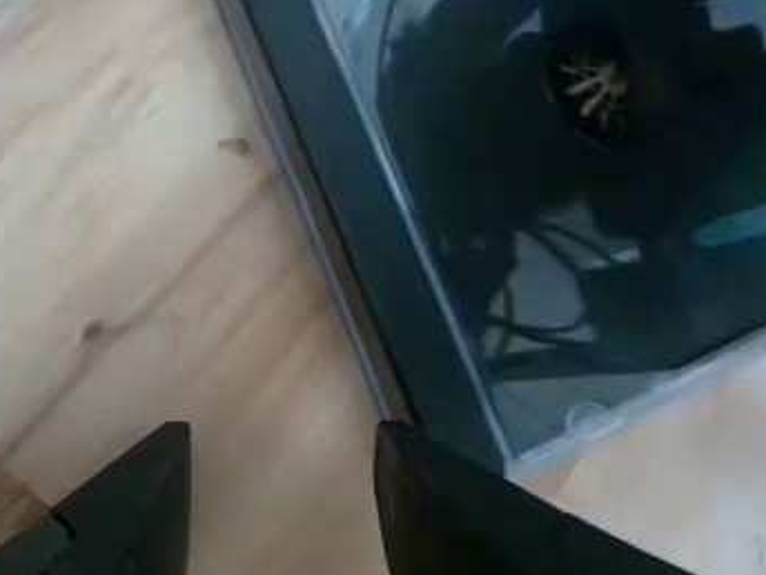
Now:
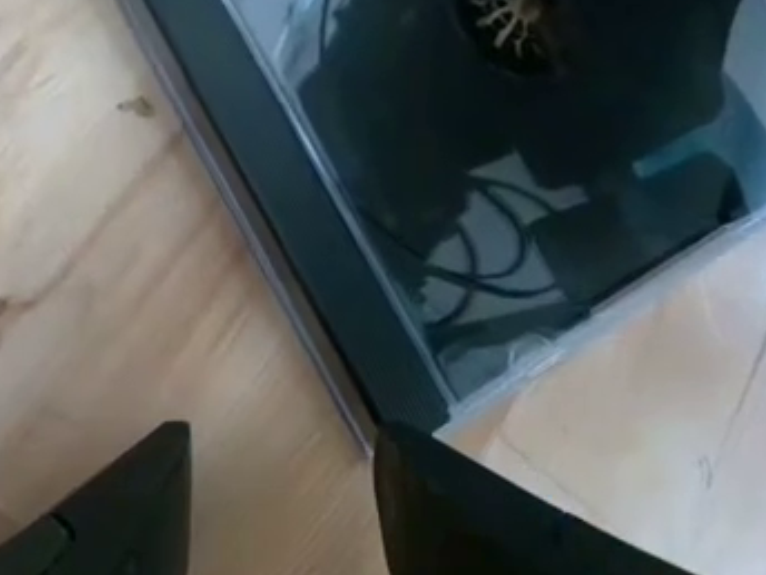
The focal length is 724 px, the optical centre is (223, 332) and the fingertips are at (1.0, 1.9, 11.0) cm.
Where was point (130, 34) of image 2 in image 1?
[238, 73]
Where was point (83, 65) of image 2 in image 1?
[189, 100]
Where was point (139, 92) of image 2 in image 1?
[239, 131]
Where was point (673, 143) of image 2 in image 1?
[738, 217]
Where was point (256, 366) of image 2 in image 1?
[333, 409]
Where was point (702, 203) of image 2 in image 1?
[764, 287]
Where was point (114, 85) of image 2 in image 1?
[216, 123]
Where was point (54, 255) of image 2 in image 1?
[148, 285]
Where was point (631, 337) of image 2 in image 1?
[690, 415]
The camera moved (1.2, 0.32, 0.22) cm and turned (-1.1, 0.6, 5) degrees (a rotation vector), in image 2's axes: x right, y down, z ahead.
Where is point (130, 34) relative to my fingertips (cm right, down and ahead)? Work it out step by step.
Same point in image 1: (238, 73)
Lens distortion: small
Corrected for the turn = (238, 73) rotated by (1.1, -0.6, -5) degrees = (207, 57)
Parallax in x = 207 − 130 = 77 px
Pixels from centre = 207 − 223 = -16 px
Depth = (focal length × move right − pixels from centre × move ahead) ÷ parallax = (724 × 1.2 − (-16) × 0.22) ÷ 77 = (868.8 − (-3.52)) ÷ 77 = 872.32 ÷ 77 = 11.3 cm
Right of the camera = (x − centre x) × depth ÷ focal length = (130 − 223) × 11.3 ÷ 724 = -1.5 cm
Down from the camera = (y − centre y) × depth ÷ focal length = (34 − 332) × 11.3 ÷ 724 = -4.7 cm
From the fingertips = (right, down, depth) − fingertips = (-1.5, -4.7, 11.3) − (1.0, 1.9, 11.0) = (-2.5, -6.6, 0.3) cm
Between the fingers? no
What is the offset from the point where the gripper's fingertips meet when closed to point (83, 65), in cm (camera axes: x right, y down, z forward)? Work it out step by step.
Same point in image 1: (189, 100)
Lens distortion: small
Corrected for the turn = (189, 100) rotated by (1.1, -0.6, -5) degrees = (160, 89)
Parallax in x = 160 − 83 = 77 px
Pixels from centre = 160 − 223 = -63 px
Depth = (focal length × move right − pixels from centre × move ahead) ÷ parallax = (724 × 1.2 − (-63) × 0.22) ÷ 77 = (868.8 − (-13.86)) ÷ 77 = 882.66 ÷ 77 = 11.5 cm
Right of the camera = (x − centre x) × depth ÷ focal length = (83 − 223) × 11.5 ÷ 724 = -2.2 cm
Down from the camera = (y − centre y) × depth ÷ focal length = (65 − 332) × 11.5 ÷ 724 = -4.2 cm
From the fingertips = (right, down, depth) − fingertips = (-2.2, -4.2, 11.5) − (1.0, 1.9, 11.0) = (-3.2, -6.1, 0.5) cm
Between the fingers? no
